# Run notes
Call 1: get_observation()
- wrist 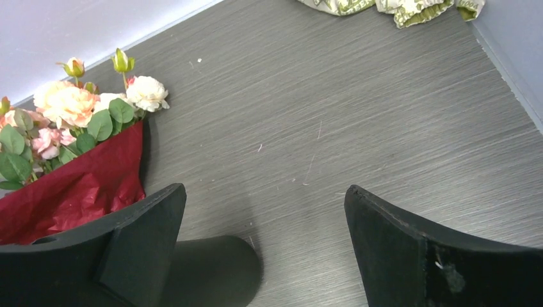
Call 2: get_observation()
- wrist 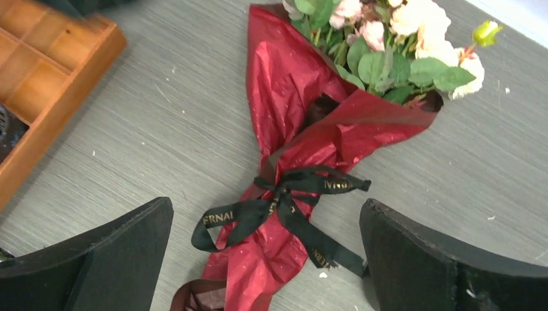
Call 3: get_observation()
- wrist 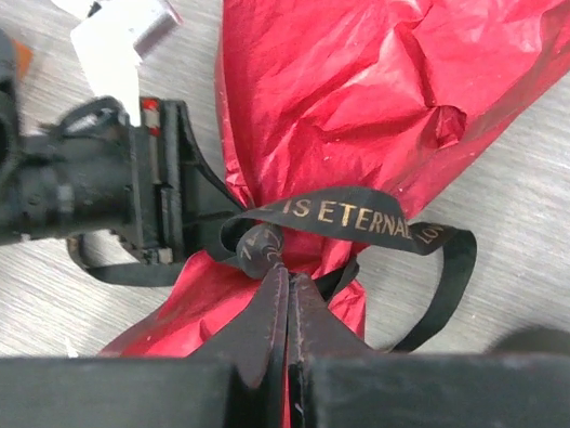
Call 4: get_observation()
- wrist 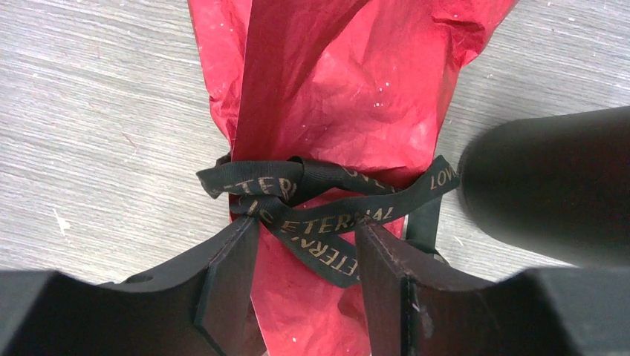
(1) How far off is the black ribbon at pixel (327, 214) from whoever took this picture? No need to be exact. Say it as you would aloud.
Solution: six inches
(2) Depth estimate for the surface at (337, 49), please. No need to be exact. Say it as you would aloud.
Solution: six inches
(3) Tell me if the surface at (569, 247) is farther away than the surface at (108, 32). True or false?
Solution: false
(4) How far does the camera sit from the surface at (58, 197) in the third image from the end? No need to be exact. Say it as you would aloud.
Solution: seventeen inches
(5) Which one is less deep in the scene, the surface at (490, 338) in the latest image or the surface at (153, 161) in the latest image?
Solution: the surface at (490, 338) in the latest image
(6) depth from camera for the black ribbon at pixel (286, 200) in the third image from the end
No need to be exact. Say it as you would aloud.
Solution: sixteen inches
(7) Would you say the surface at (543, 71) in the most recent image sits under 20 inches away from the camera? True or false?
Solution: true
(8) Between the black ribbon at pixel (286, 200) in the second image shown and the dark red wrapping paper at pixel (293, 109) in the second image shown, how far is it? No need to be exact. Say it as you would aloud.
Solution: five inches
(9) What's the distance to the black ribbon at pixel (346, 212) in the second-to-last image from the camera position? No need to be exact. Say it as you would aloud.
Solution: eight inches
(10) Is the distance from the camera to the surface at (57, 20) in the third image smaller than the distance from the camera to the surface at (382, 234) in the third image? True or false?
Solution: false
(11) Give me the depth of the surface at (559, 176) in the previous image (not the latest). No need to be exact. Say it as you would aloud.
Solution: fourteen inches
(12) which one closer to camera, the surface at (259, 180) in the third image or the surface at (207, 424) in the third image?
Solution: the surface at (207, 424) in the third image
